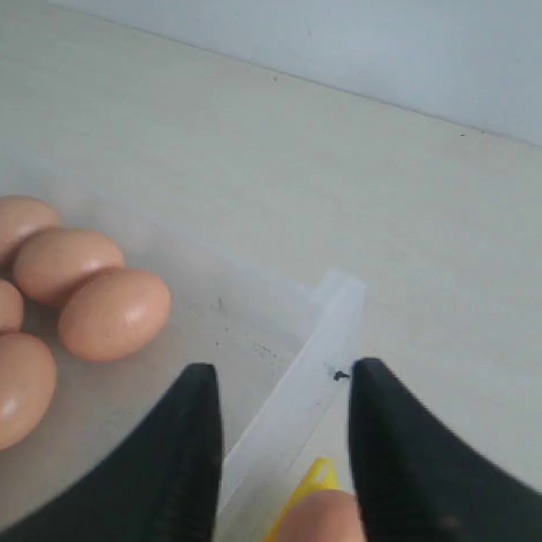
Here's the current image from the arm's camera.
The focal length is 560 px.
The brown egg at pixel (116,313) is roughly 5.7 cm across.
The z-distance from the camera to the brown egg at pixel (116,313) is 27.7 cm.
